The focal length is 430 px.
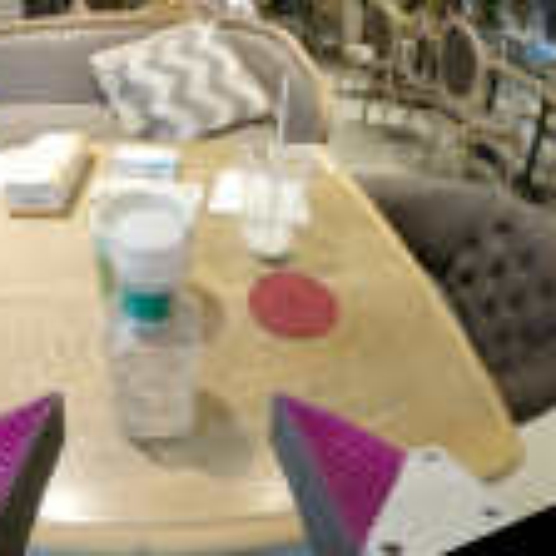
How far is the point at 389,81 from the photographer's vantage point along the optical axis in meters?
2.641

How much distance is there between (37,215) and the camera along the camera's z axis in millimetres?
469

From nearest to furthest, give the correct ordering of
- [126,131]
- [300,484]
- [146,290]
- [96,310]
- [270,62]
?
[300,484] → [146,290] → [96,310] → [126,131] → [270,62]

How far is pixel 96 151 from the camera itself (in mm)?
638

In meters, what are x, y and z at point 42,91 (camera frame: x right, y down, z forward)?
(-0.828, -0.677, 1.297)

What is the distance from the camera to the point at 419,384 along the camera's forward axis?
366 mm

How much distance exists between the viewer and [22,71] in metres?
1.244

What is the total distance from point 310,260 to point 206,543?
0.319m

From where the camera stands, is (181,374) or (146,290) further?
(181,374)

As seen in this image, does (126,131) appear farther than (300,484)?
Yes

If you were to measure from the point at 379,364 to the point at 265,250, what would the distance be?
174 millimetres

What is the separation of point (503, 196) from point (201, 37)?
1063 millimetres

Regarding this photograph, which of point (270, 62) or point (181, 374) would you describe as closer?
point (181, 374)

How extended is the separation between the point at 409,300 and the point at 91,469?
1.141 ft

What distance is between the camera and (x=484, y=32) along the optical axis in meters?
3.675

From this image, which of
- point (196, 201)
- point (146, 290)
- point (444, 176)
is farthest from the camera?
point (444, 176)

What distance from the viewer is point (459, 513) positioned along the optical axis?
0.082 metres

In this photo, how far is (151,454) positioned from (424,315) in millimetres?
302

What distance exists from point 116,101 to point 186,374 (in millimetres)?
1290

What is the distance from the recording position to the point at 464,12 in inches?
138.52

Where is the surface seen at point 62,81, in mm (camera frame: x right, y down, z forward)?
(-748, -707, 1302)

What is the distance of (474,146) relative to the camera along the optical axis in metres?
3.122

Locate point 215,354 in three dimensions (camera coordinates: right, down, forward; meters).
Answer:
(-0.050, 0.065, 0.359)
